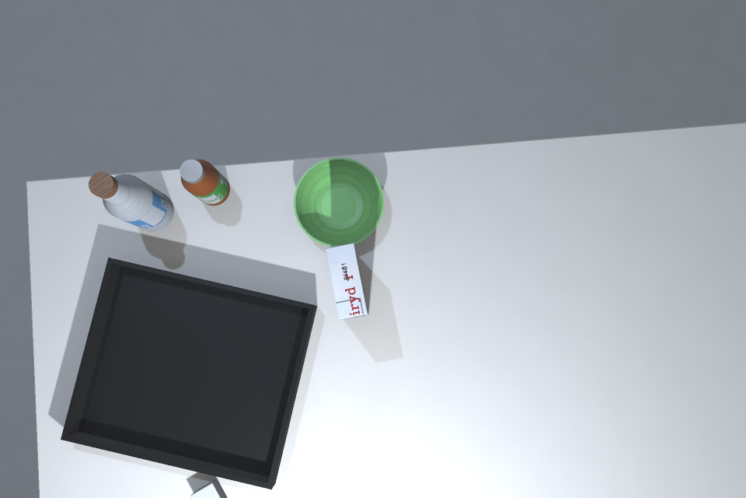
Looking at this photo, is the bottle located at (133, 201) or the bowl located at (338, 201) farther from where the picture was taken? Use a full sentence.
Looking at the bottle located at (133, 201) and the bowl located at (338, 201), the one further back is the bowl.

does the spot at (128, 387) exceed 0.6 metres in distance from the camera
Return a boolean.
true

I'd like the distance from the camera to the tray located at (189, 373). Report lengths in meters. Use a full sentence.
The tray located at (189, 373) has a depth from the camera of 1.158 metres.

